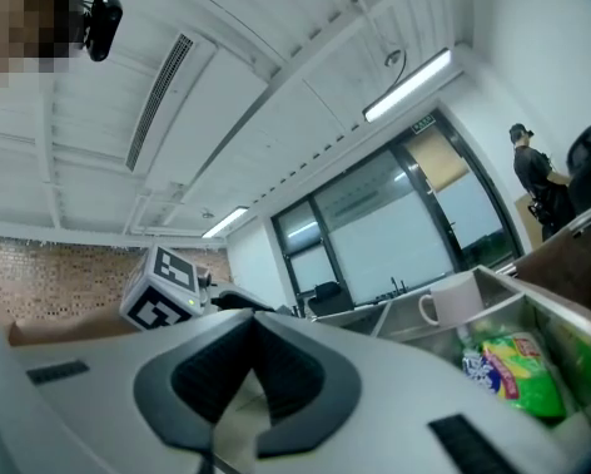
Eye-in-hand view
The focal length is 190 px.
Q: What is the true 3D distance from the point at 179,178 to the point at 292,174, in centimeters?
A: 190.8
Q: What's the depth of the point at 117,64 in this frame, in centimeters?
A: 68.2
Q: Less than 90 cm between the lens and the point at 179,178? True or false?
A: False
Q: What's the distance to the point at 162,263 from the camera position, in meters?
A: 0.159
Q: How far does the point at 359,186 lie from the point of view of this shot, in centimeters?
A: 303.4
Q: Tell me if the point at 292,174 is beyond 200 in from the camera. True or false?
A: False
